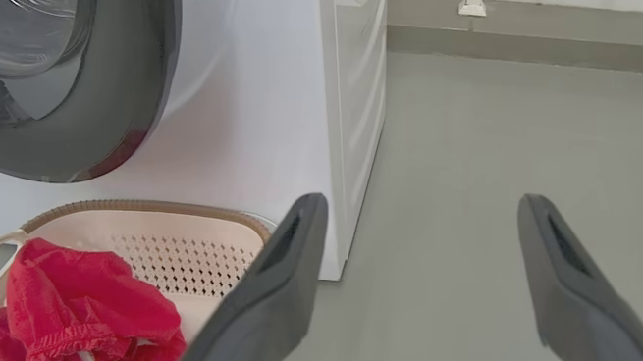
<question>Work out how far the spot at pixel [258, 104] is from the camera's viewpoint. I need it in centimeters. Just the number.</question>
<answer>49</answer>
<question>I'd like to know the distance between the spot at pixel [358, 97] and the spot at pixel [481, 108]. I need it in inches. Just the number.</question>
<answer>19</answer>
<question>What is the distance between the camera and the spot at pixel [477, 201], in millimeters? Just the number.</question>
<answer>779</answer>
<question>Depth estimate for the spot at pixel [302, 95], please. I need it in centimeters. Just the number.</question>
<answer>48</answer>
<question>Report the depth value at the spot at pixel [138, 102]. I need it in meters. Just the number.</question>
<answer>0.45</answer>
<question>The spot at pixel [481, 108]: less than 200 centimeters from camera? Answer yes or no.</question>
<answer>Yes.</answer>
